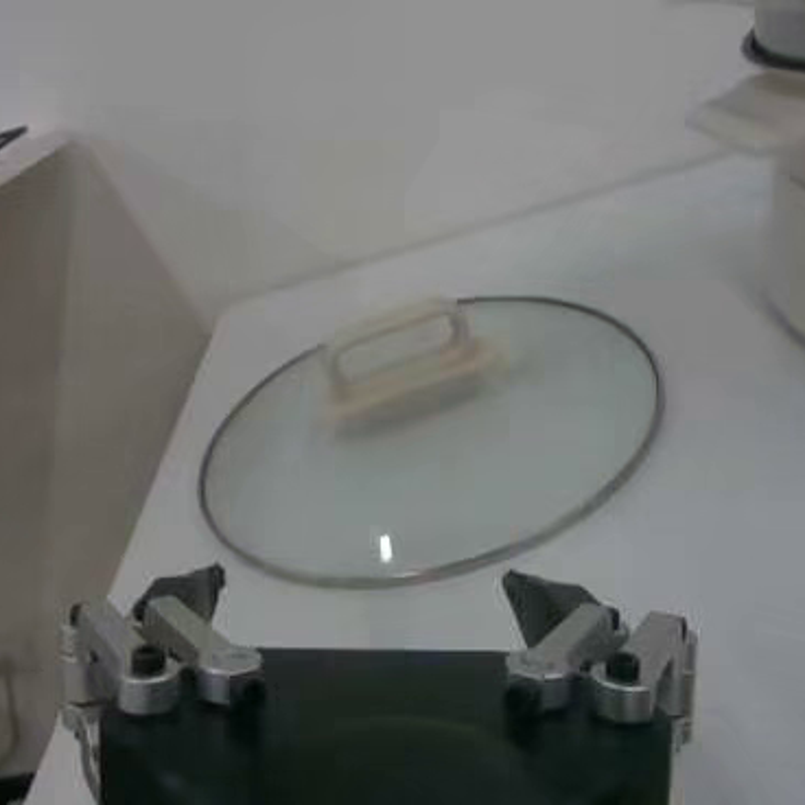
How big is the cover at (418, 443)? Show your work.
True size ~ 27.3 cm
Edge pixels: (204, 515), (655, 365)
Size in pixels = sqrt((655 - 204)**2 + (515 - 365)**2) = 475 px
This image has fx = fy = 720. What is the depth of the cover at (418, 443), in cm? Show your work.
Depth = focal length * true size / size in pixels = 720 * 27.3 / 475 = 41.4 cm
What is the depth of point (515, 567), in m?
0.319
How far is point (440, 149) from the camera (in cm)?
64.4
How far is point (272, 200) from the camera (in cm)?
67.3
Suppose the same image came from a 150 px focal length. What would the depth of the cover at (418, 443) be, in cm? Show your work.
Depth = focal length * true size / size in pixels = 150 * 27.3 / 475 = 8.6 cm
